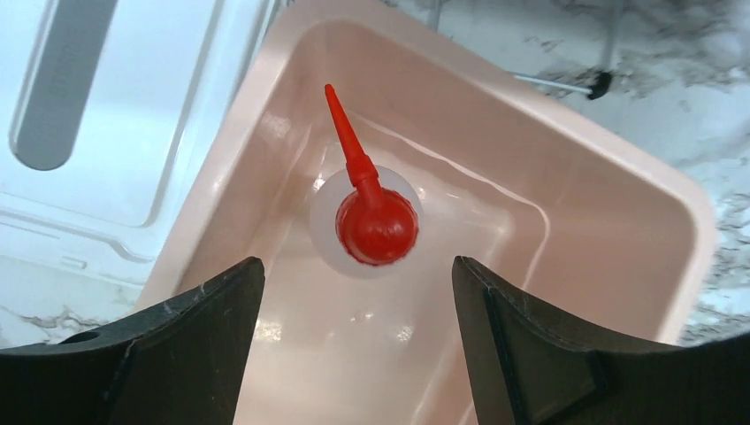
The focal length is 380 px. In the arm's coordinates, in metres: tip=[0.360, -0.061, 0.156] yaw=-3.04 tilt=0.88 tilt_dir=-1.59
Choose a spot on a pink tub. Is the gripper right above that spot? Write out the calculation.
Pink tub: at (619, 150)
Going straight down, the gripper lands at: (359, 264)
Error right in the picture ≈ 0.110 m
Error up in the picture ≈ 0.047 m
Picture right, in the arm's axes = (cos(yaw), sin(yaw)) = (cos(-3.04), sin(-3.04)) = (-0.995, -0.101)
Picture up, in the arm's axes = (-sin(yaw), cos(yaw)) = (0.101, -0.995)
Move = error right × picture right + error up × picture up = 0.110 × (-0.995, -0.101) + 0.047 × (0.101, -0.995) = (-0.105, -0.058) m
Target = tip + move = (0.360, -0.061) + (-0.105, -0.058) = (0.255, -0.119) m
Length of the move = √((-0.105)² + (-0.058)²) = 0.120 m
Lined up (within 0.02 m)? 0.120 ≥ 0.02, so no
